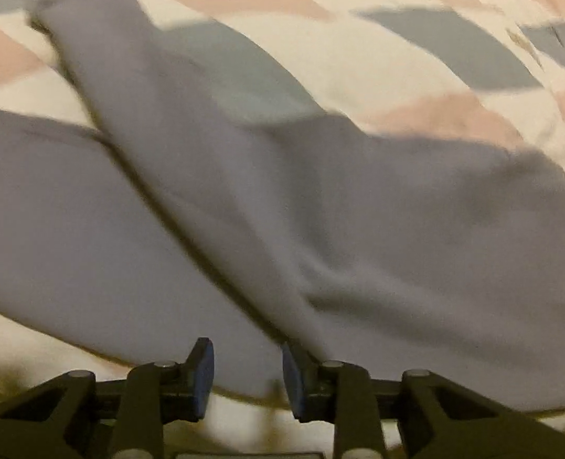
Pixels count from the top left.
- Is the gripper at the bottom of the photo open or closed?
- The gripper is open.
- Depth reading at the checked quilt @ <439, 39>?
- The checked quilt @ <439, 39> appears at a camera distance of 33.2 cm.
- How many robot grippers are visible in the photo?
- One gripper
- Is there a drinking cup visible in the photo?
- No, there is no drinking cup visible in the photo.
